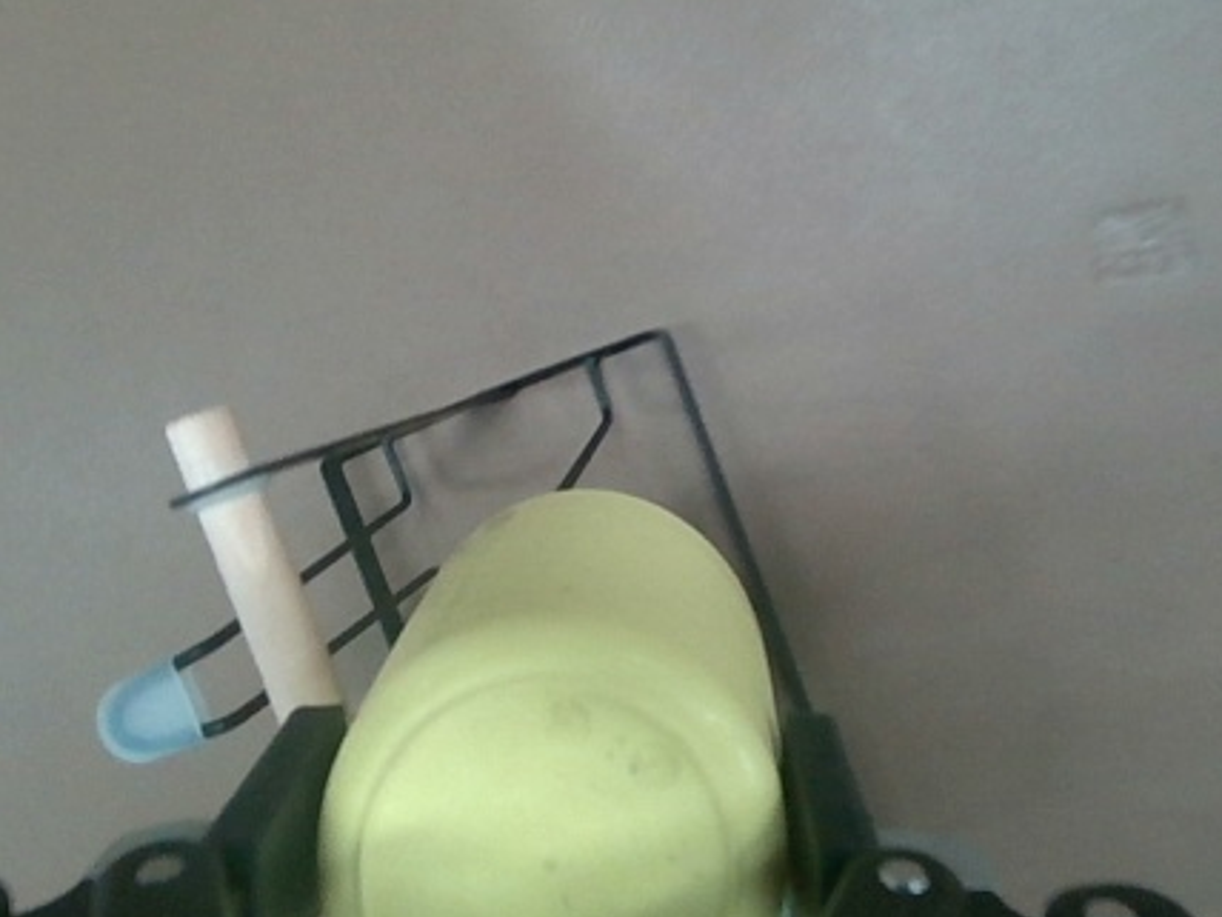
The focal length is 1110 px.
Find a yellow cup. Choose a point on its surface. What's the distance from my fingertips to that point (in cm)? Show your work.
Where the fingertips would meet: pixel (571, 764), depth ≈ 16.4 cm
Yellow cup: pixel (566, 618), depth ≈ 13.2 cm
Ahead = object depth - fingertip depth = 13.2 - 16.4 = -3.2 cm
Right of the fingertips ≈ 0.2 cm
Down from the fingertips ≈ -2.9 cm
Straight-line distance = √(ahead² + right² + down²) = √((-3.2)² + 0.2² + (-2.9)²) = 4.3 cm
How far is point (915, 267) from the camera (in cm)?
35.1
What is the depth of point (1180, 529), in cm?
34.1
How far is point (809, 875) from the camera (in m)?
0.122
